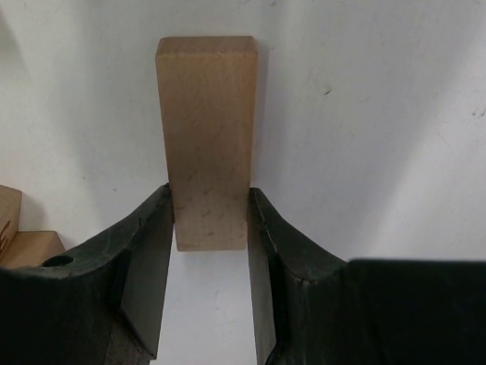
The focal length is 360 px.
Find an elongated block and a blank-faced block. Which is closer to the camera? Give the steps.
Elongated block: pixel (207, 74), depth ≈ 10.8 cm
Blank-faced block: pixel (32, 248), depth ≈ 16.6 cm
Compare the depths: 10.8 < 16.6
Answer: elongated block
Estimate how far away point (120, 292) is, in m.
0.075
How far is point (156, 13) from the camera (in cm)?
11.1
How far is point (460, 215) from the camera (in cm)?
16.2
